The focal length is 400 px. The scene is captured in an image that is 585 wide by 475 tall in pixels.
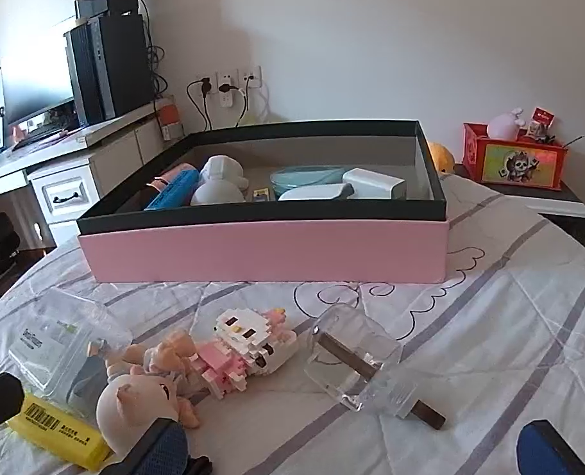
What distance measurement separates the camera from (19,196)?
6.287 feet

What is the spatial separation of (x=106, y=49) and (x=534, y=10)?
1.429 metres

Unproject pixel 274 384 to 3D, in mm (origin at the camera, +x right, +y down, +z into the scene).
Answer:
(-10, 74, 191)

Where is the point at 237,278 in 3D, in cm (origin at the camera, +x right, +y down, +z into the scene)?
(-3.9, 2.9, 28.1)

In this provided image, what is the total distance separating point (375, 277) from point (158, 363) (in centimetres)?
15.0

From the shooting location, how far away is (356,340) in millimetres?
191

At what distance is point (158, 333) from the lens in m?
0.240

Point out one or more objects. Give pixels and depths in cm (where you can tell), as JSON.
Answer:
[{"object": "clear case", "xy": [356, 367]}, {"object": "red toy box", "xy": [514, 163], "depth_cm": 112.8}, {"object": "block-built cat toy", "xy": [247, 348], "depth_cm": 18.9}]

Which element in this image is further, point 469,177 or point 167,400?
point 469,177

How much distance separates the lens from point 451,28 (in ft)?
3.807

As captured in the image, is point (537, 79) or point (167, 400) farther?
point (537, 79)

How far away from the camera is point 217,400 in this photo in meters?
0.187

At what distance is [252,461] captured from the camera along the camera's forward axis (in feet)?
0.502

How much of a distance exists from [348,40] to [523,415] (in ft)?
4.471

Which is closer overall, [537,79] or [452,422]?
[452,422]

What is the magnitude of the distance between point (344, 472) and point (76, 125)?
4.993ft

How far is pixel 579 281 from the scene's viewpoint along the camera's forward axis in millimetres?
226

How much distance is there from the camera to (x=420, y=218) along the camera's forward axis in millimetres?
233
